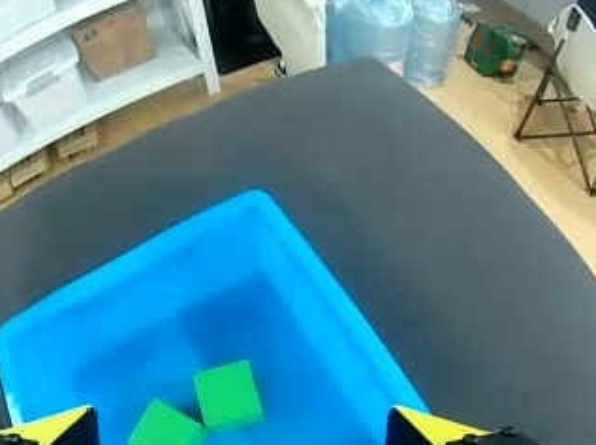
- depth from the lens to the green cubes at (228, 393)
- Around 19.5 cm.
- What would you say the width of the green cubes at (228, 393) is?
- It's about 3.1 cm across.
